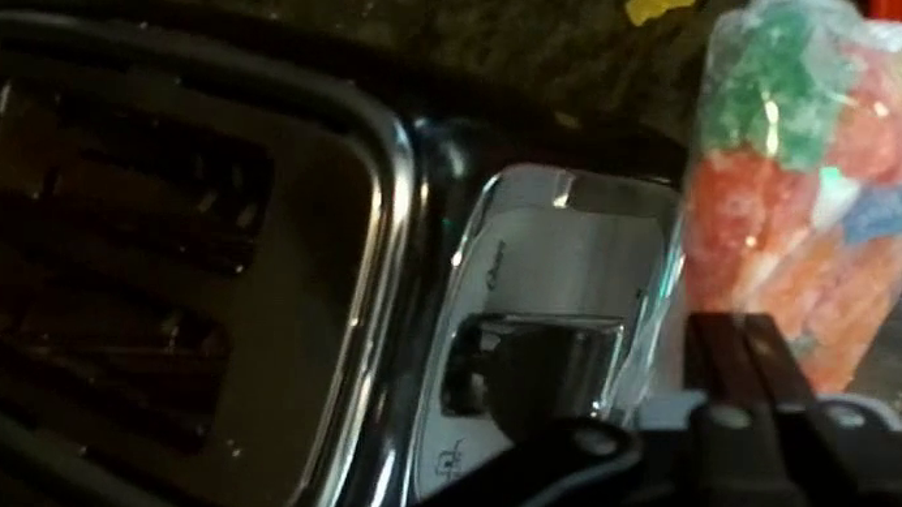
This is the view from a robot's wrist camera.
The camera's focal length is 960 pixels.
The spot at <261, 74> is 18.4 cm above the work surface.
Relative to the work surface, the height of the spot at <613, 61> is 0.0 cm.
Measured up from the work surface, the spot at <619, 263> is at 8.2 cm.
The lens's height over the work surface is 37.2 cm.
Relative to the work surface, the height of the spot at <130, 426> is 17.7 cm.
